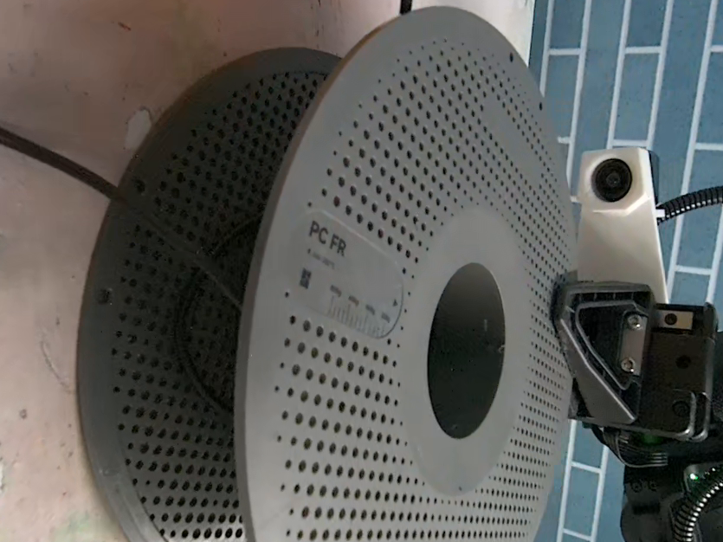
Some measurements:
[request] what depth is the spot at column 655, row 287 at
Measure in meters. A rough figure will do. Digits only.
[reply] 0.31
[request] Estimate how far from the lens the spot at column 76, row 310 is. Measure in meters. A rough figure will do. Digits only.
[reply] 0.16
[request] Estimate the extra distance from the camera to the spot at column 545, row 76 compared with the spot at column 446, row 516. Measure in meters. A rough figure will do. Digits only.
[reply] 0.49
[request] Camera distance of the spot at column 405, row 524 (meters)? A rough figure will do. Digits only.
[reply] 0.17
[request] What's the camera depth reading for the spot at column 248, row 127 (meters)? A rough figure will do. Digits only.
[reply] 0.20
